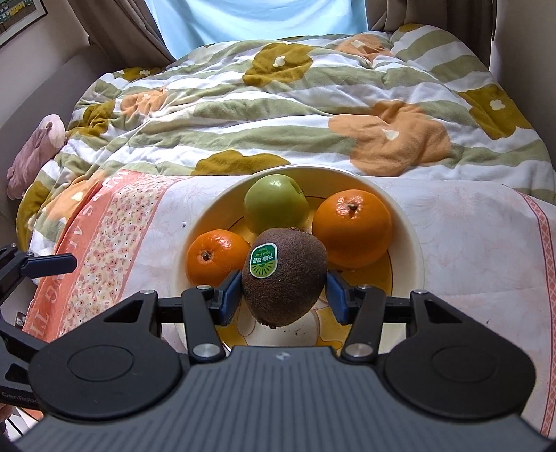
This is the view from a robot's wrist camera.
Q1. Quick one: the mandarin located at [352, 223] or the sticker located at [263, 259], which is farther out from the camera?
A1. The mandarin

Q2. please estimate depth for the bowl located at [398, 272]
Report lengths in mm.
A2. 183 millimetres

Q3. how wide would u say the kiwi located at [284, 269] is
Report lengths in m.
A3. 0.043 metres

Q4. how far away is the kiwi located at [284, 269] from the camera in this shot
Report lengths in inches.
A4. 4.9 inches

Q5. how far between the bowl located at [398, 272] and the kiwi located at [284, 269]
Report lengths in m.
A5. 0.108 metres

